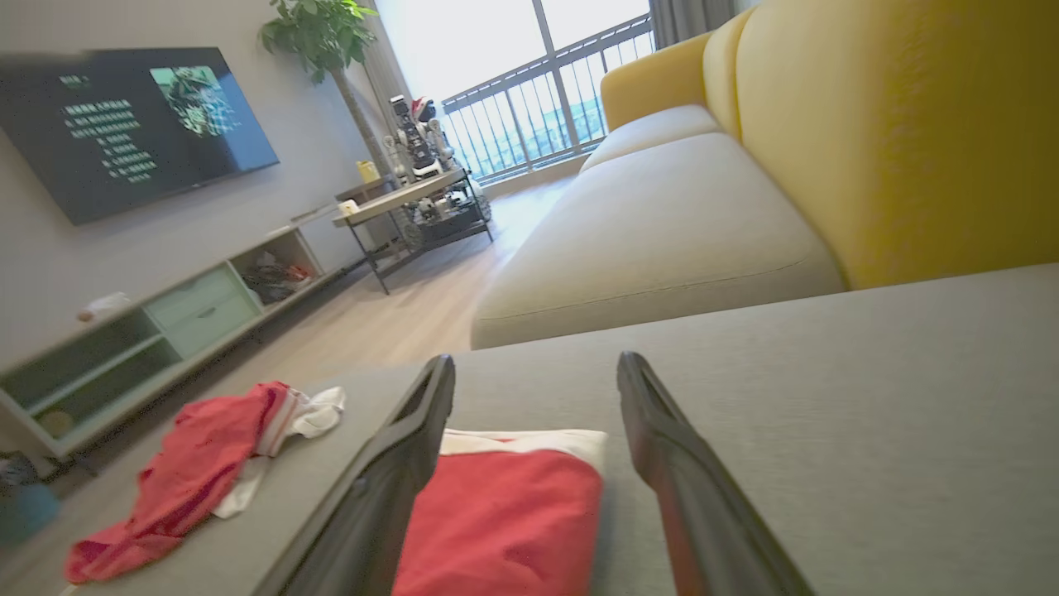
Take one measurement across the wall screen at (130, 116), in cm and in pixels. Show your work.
Actual size ≈ 74.2 cm
Edge pixels: (109, 49), (157, 200)
Size in the image = √((157 - 109)² + (200 - 49)²) = 158 px
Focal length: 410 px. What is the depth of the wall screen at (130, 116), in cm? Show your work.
Depth = focal length × actual size / size in the image = 410 × 74.2 / 158 = 192.5 cm
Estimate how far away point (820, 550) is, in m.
0.18
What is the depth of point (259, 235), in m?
2.37
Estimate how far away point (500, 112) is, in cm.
338.4
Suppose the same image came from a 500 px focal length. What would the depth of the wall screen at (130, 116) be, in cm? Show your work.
Depth = focal length × actual size / size in the image = 500 × 74.2 / 158 = 234.8 cm
